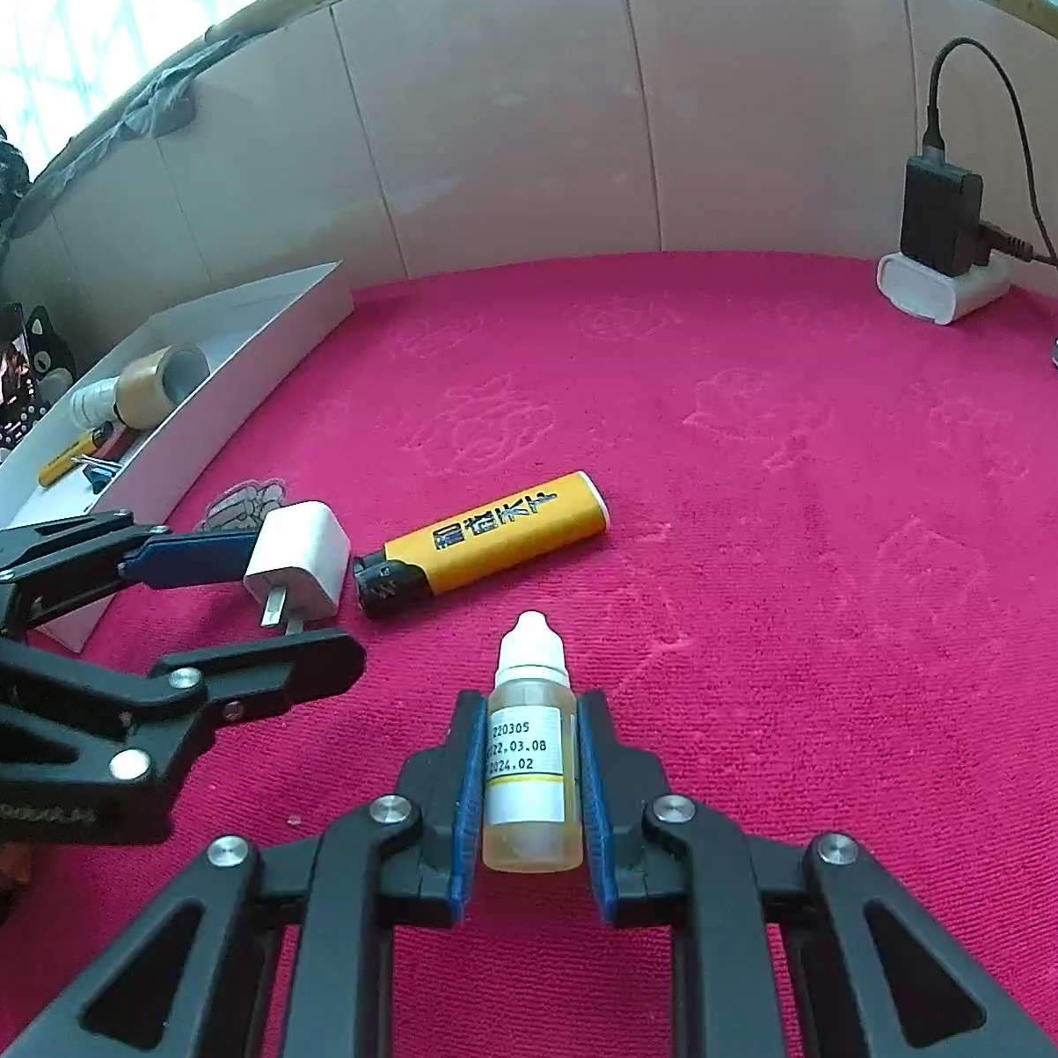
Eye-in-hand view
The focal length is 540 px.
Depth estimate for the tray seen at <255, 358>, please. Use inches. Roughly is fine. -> The tray seen at <255, 358> appears at a camera distance of 10 in.
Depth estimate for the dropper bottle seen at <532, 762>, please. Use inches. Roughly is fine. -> The dropper bottle seen at <532, 762> appears at a camera distance of 4 in.
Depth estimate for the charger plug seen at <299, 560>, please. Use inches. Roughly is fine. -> The charger plug seen at <299, 560> appears at a camera distance of 6 in.
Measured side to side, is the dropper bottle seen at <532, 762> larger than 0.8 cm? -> yes
